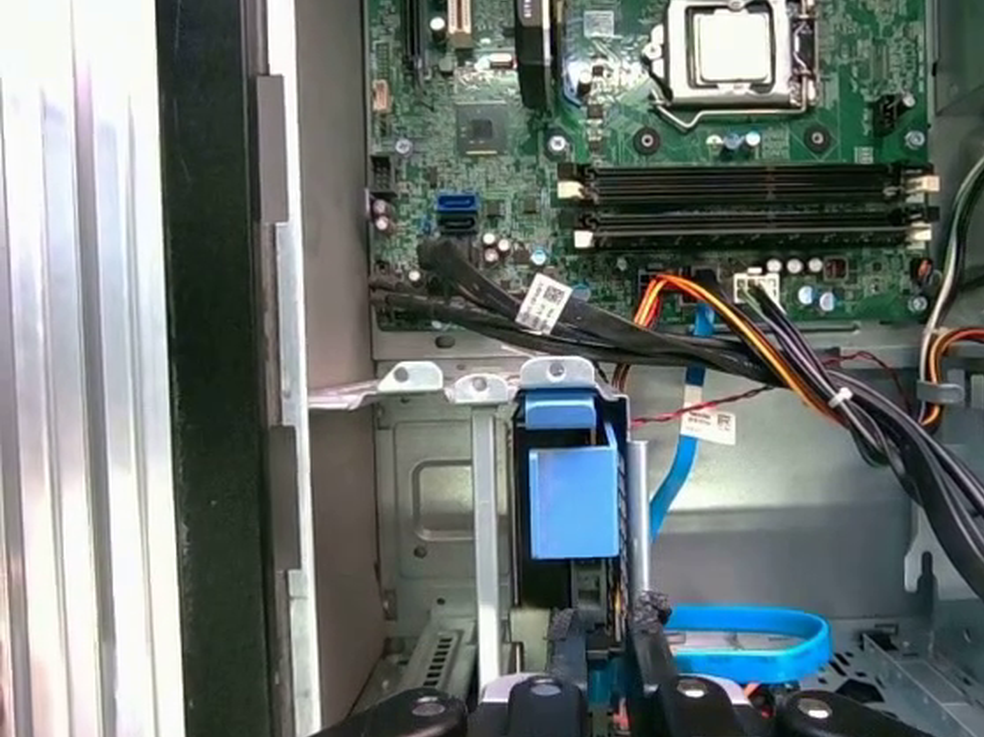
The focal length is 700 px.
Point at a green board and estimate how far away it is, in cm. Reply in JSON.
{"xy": [868, 6], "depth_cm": 30.2}
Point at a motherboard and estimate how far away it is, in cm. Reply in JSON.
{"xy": [609, 111], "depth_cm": 30.0}
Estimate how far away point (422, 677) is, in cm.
26.8
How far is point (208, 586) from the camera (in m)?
0.146
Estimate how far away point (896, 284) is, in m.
0.306
